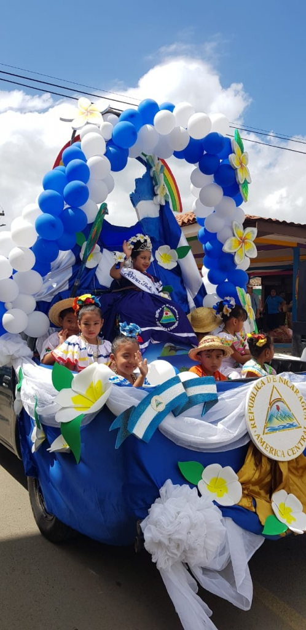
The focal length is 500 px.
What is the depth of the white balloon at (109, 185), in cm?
454.7
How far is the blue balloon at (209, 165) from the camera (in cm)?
481.2
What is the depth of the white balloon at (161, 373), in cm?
294.5
